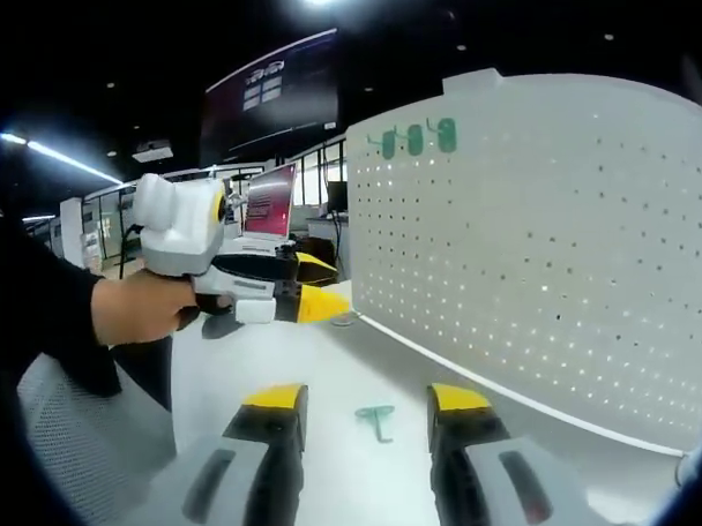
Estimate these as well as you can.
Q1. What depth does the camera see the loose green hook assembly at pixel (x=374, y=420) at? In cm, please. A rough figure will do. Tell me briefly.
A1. Depth: 24 centimetres.

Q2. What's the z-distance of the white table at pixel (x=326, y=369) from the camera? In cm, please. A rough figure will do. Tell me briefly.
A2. Approximately 33 centimetres.

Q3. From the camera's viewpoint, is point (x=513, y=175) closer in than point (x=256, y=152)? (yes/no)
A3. yes

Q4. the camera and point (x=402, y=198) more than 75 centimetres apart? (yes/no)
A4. no

